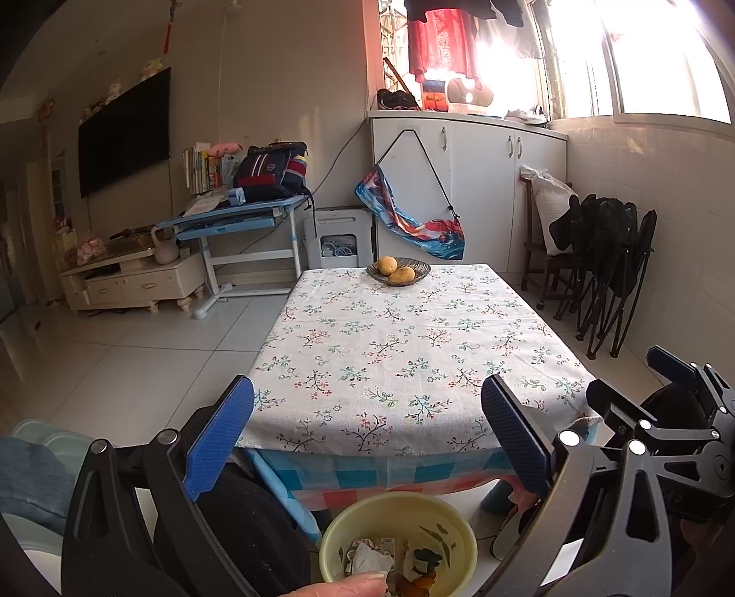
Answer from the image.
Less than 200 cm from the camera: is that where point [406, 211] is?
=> yep
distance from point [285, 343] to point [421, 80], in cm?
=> Straight line: 147.2 cm.
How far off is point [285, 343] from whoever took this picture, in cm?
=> I'd estimate 44.4 cm.
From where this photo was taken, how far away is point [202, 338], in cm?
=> It's 125.3 cm away.
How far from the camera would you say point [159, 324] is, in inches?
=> It's about 53.9 in away.
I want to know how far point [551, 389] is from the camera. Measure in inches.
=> Approximately 11.7 in.
